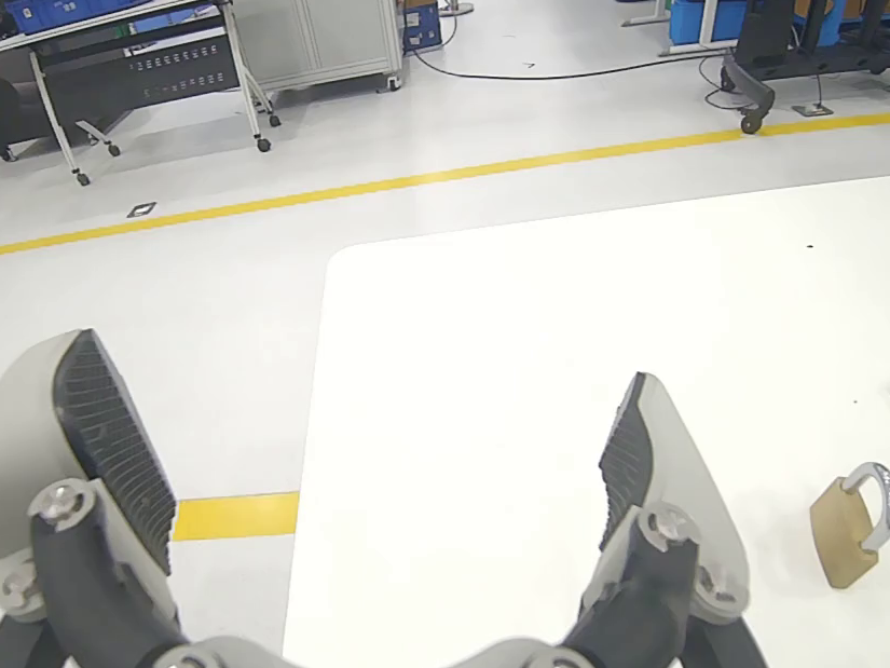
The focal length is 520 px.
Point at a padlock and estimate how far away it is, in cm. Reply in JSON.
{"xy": [849, 529], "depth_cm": 23.2}
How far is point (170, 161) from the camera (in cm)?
287.8
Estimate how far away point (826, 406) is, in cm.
30.9
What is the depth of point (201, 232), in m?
2.20
